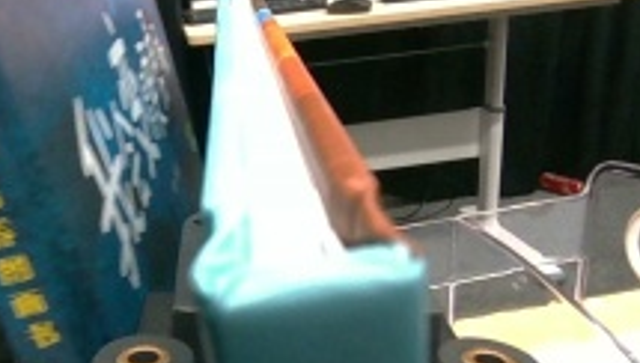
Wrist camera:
What's the spatial distance between the spot at pixel (578, 69) and the spot at pixel (537, 177)?
1. 24 cm
2. 15 cm
3. 59 cm
4. 38 cm
-> 4
The spot at pixel (537, 177) and the spot at pixel (448, 159): which of them is farther from the lens?
1. the spot at pixel (537, 177)
2. the spot at pixel (448, 159)
-> 1
Quick one: depth of the spot at pixel (141, 242)?
1. 8 cm
2. 13 cm
-> 2
Distance of the spot at pixel (519, 90) from the lens?
1. 475 cm
2. 227 cm
3. 329 cm
-> 2
The spot at pixel (64, 58) or the spot at pixel (578, 69), farther from camera?
1. the spot at pixel (64, 58)
2. the spot at pixel (578, 69)
-> 2
Looking at this photo, what's the depth of the spot at pixel (555, 78)?
1. 505 cm
2. 230 cm
3. 2446 cm
4. 1112 cm
-> 2
How far is it from the spot at pixel (64, 58) over to the spot at pixel (141, 242)?
1. 4 cm
2. 2 cm
-> 1
Measure the straight-line distance from the spot at pixel (448, 159) to the spot at pixel (555, 78).
1. 96 cm
2. 53 cm
3. 307 cm
4. 172 cm
-> 2
